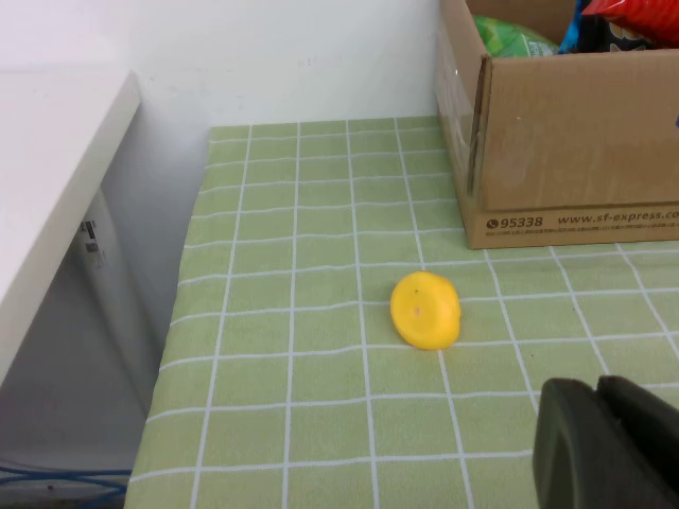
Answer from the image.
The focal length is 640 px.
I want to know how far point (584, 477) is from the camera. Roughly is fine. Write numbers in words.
Seventy-nine millimetres.

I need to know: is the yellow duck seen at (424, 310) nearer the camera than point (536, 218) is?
Yes.

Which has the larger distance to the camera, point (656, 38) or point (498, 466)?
Point (656, 38).

